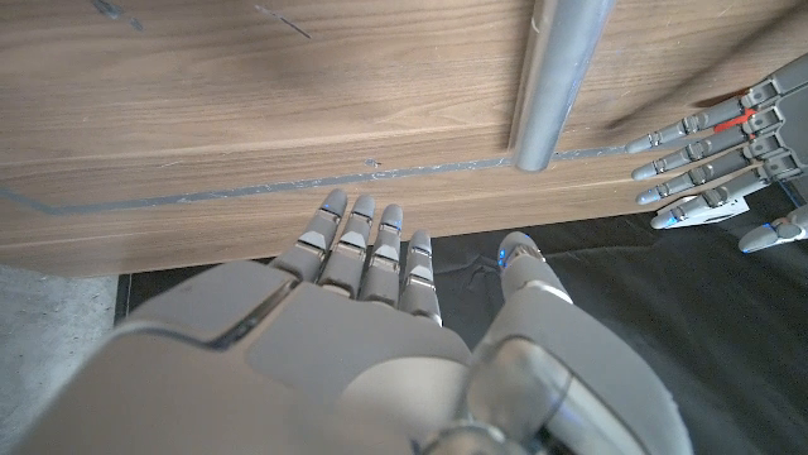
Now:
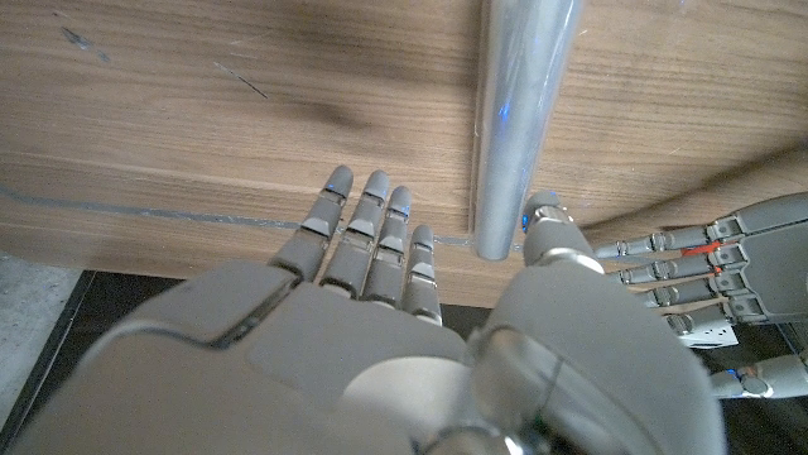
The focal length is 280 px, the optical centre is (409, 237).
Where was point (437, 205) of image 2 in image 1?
[473, 127]
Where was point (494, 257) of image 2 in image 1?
[534, 168]
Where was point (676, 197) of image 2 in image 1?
[714, 66]
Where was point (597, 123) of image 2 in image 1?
out of view
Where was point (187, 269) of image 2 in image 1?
[223, 252]
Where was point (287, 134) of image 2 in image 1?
[329, 77]
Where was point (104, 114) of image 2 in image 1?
[137, 95]
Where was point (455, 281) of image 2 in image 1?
[485, 206]
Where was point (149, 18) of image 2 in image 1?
out of view
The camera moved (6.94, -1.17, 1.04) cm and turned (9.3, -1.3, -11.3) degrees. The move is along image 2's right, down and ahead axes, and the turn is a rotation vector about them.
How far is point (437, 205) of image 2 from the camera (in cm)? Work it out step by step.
In image 1: (473, 127)
Lens distortion: small
With the camera's turn undone = (473, 127) rotated by (-9.3, 1.3, 11.3) degrees = (492, 190)
Parallax in x = 492 - 437 = 55 px
Pixels from centre = 492 - 409 = 83 px
Depth = (focal length · move right - pixels from centre · move ahead) / parallax = (280 · 6.94 - 83 · 1.04) / 55 = (1943.2 - 86.32) / 55 = 1856.88 / 55 = 33.8 cm
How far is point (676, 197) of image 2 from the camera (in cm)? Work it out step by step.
In image 1: (714, 66)
Lens distortion: small, but non-square pixels can throw off triangulation
Depth ≈ 30.0 cm
